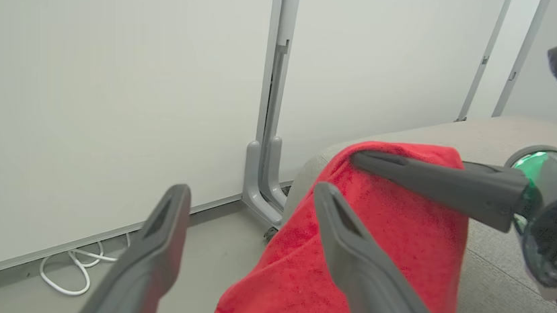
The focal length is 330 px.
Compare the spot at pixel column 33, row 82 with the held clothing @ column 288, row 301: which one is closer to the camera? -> held clothing @ column 288, row 301
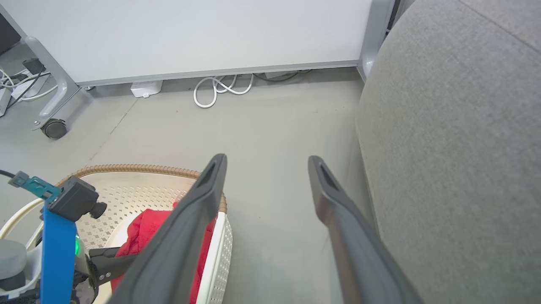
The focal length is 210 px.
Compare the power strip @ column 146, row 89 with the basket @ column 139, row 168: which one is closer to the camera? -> basket
